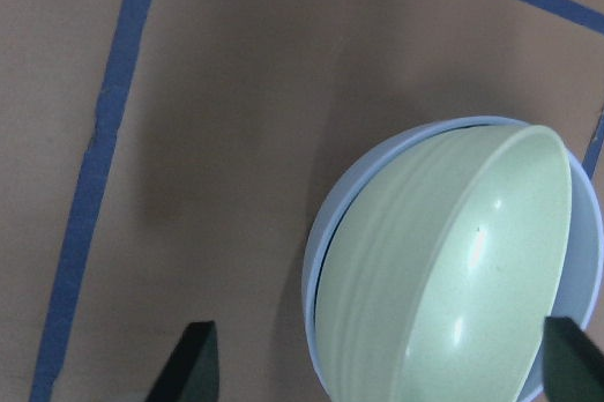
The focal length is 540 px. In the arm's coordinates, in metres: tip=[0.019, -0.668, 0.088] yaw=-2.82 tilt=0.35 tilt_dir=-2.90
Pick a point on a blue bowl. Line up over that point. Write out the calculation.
Blue bowl: at (334, 228)
Where the gripper would land: (376, 331)
Error right in the picture: about -0.001 m
Error up in the picture: about 0.022 m
Picture right, in the arm's axes = (cos(yaw), sin(yaw)) = (cos(-2.82), sin(-2.82)) = (-0.949, -0.316)
Picture up, in the arm's axes = (-sin(yaw), cos(yaw)) = (0.316, -0.949)
Move = error right * picture right + error up * picture up = -0.001 * (-0.949, -0.316) + 0.022 * (0.316, -0.949) = (0.008, -0.021) m
New position = tip + move = (0.019, -0.668) + (0.008, -0.021) = (0.027, -0.689) m
Distance to move = sqrt(0.008^2 + (-0.021)^2) = 0.022 m
Lined up to begin with (within 0.02 m)? 0.022 >= 0.02, so no
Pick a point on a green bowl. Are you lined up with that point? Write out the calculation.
Green bowl: at (457, 277)
Where the gripper would land: (376, 331)
Error right in the picture: about 0.073 m
Error up in the picture: about -0.022 m (as if seen from straight overhead; perspective puts the point's pixel above the landing spot)
Picture right, in the arm's axes = (cos(yaw), sin(yaw)) = (cos(-2.82), sin(-2.82)) = (-0.949, -0.316)
Picture up, in the arm's axes = (-sin(yaw), cos(yaw)) = (0.316, -0.949)
Move = error right * picture right + error up * picture up = 0.073 * (-0.949, -0.316) + (-0.022) * (0.316, -0.949) = (-0.076, -0.002) m
New position = tip + move = (0.019, -0.668) + (-0.076, -0.002) = (-0.057, -0.670) m
Distance to move = sqrt((-0.076)^2 + (-0.002)^2) = 0.076 m
Lined up (within 0.02 m)? 0.076 >= 0.02, so no
